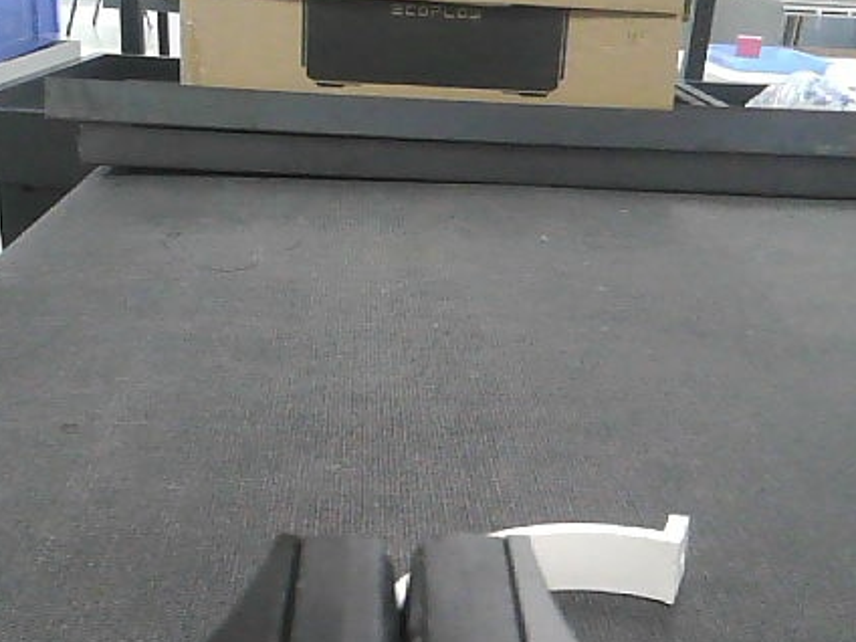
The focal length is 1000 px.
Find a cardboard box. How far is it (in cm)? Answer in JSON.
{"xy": [247, 39], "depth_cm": 90.3}
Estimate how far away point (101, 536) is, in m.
0.388
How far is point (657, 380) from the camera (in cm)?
54.8
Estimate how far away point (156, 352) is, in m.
0.553
